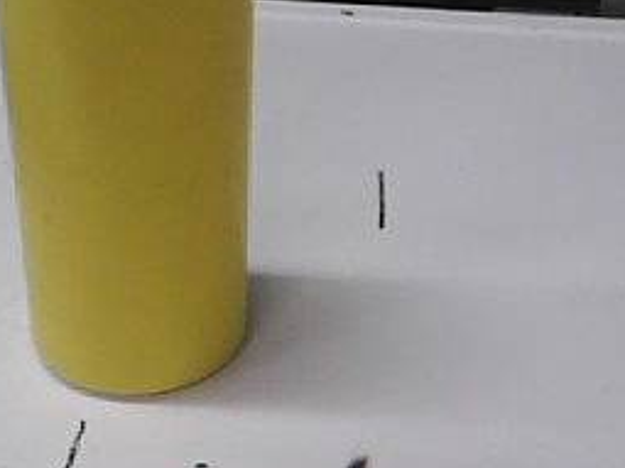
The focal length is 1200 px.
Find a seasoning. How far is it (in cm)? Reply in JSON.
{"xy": [128, 82], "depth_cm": 27.7}
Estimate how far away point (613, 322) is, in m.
0.379
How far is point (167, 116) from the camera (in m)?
0.285
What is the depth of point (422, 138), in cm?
46.7
